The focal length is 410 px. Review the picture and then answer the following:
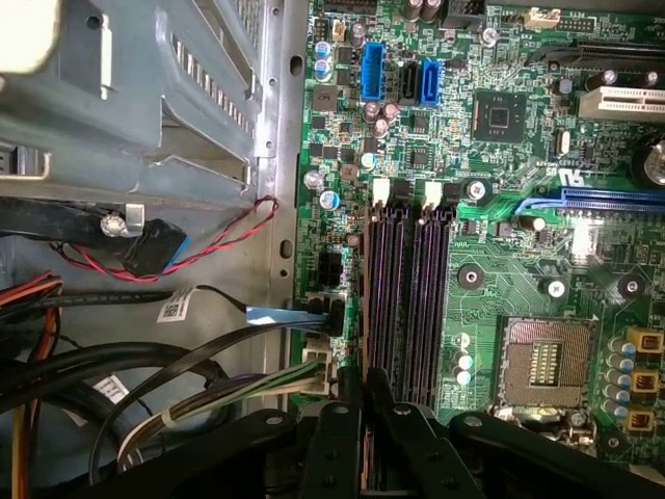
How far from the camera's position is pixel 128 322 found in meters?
0.20

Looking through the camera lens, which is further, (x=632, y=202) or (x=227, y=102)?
(x=632, y=202)

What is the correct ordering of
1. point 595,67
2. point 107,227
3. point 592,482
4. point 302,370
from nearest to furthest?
point 592,482, point 107,227, point 302,370, point 595,67

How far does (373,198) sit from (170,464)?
0.12 m

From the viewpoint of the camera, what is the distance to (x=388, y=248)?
0.18m

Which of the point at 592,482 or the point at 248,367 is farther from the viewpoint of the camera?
the point at 248,367

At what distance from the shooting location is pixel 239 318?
200 millimetres

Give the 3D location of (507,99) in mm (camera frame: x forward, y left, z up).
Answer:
(180, -77, 68)

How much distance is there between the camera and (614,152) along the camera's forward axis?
0.18 metres

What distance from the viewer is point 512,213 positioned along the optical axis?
184 mm

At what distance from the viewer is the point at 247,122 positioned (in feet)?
0.53

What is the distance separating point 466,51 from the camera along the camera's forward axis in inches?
7.03

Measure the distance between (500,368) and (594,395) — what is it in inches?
1.94

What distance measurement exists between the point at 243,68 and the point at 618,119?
0.16 metres

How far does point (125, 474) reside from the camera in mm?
82

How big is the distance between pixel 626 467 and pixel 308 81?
0.769 ft

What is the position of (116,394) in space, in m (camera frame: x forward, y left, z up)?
(0.191, 0.101, -0.066)

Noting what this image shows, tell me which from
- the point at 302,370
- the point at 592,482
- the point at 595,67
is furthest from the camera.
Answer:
the point at 595,67

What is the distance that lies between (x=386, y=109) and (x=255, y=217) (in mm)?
78

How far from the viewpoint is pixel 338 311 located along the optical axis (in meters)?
0.17

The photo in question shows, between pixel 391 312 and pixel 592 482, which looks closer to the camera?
pixel 592 482

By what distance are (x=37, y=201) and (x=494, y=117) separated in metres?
0.17

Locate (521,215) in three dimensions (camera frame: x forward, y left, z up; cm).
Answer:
(18.3, -8.4, 1.7)
